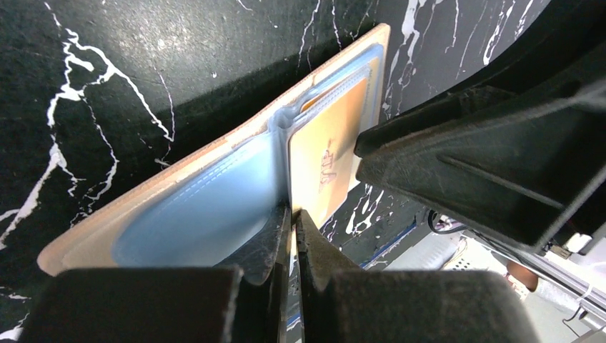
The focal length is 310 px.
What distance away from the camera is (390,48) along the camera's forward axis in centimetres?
16.2

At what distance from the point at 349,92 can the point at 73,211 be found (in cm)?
11.8

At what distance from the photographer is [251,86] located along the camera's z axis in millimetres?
116

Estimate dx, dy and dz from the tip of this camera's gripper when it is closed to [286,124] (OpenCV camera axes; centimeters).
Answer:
(-0.2, -3.8, -2.1)

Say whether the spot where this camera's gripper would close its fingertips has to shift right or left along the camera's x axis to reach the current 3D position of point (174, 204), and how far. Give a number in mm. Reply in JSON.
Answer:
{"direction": "left", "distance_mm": 42}

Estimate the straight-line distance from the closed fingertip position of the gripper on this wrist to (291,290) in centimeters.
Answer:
12.0

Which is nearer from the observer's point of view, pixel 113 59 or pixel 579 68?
pixel 113 59

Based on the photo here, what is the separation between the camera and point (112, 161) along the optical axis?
0.10m

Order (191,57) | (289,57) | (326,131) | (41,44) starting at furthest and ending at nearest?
(326,131) → (289,57) → (191,57) → (41,44)

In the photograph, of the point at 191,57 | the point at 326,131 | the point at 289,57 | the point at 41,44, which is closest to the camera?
the point at 41,44

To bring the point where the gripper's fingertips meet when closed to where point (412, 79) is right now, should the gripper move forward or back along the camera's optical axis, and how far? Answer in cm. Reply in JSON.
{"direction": "forward", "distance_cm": 4.5}

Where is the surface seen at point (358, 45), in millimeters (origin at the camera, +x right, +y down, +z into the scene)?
(27, -58, 138)

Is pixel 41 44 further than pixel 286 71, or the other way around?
pixel 286 71

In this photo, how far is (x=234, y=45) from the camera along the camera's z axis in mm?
103

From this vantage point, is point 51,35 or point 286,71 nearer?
point 51,35

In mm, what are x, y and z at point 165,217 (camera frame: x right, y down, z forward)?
(-48, 16, 111)

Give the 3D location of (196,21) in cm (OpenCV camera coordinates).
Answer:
(-3.0, -4.5, 9.1)

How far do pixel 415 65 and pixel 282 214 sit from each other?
128 mm

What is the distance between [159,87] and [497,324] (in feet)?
0.32

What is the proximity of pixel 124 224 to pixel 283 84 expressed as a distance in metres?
0.08

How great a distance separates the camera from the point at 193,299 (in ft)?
0.10

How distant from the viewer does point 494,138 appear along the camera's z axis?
12.3 cm

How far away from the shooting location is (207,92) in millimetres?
106

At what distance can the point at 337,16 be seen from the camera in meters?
0.13

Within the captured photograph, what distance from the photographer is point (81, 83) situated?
8.0 centimetres

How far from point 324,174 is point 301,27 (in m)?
0.07

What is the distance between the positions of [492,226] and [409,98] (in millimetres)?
103
